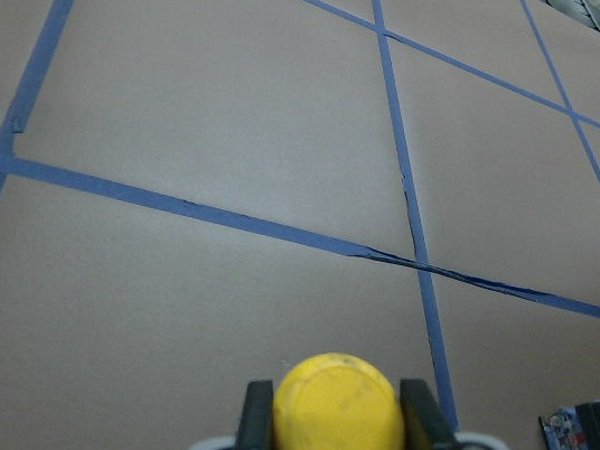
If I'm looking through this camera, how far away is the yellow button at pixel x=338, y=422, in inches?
5.3

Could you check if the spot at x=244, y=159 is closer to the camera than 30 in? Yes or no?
Yes

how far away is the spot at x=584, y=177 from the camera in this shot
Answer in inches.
19.1

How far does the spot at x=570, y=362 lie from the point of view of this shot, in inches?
13.4

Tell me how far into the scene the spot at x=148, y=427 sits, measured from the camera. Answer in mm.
207

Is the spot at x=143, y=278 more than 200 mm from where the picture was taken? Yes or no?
Yes

